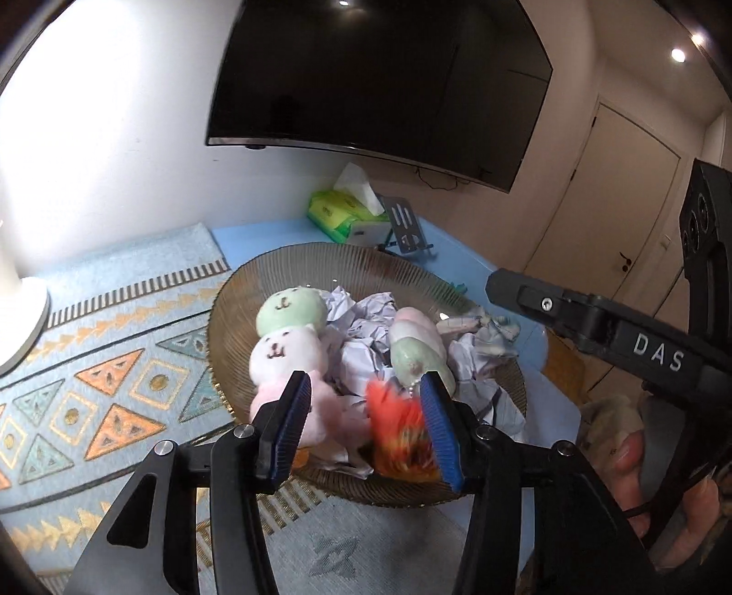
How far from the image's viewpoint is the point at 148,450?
0.139m

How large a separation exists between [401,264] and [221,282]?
8.30 inches

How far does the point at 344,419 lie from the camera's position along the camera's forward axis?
0.467ft

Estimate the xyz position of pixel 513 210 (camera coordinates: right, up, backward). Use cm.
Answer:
(73.5, 46.5, -118.0)

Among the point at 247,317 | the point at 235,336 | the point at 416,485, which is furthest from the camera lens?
the point at 247,317

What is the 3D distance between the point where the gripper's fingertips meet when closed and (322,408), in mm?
25

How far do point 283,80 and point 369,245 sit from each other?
0.967ft

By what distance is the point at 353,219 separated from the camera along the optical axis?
414 mm

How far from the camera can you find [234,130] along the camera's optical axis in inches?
8.90

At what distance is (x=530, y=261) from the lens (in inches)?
78.99

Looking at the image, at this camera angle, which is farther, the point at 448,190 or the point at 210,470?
the point at 448,190

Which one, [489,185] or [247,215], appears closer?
[247,215]

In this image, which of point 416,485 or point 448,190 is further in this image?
point 448,190

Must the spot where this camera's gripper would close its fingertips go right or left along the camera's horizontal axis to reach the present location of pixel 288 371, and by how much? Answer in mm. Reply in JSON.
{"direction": "left", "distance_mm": 39}

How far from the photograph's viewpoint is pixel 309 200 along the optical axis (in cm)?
47.6

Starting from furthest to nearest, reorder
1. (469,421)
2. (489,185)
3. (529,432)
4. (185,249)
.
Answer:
(489,185) > (185,249) > (529,432) > (469,421)

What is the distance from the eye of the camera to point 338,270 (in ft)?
0.968

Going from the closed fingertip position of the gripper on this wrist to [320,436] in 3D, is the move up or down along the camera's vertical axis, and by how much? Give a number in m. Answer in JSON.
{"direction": "down", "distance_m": 0.027}

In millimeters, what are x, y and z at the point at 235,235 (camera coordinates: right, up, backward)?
(-192, 107, -385)

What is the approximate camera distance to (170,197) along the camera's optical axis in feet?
0.984

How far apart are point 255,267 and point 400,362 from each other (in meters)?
0.144

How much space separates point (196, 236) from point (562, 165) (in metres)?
1.922

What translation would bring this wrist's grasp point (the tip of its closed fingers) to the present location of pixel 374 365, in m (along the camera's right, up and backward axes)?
(0.008, -0.004, -0.050)

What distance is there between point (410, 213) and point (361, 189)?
0.306ft

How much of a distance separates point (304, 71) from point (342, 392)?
31.8 cm

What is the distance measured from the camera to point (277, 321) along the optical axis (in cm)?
16.6

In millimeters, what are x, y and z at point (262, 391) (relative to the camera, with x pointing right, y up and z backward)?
(-54, -45, -138)
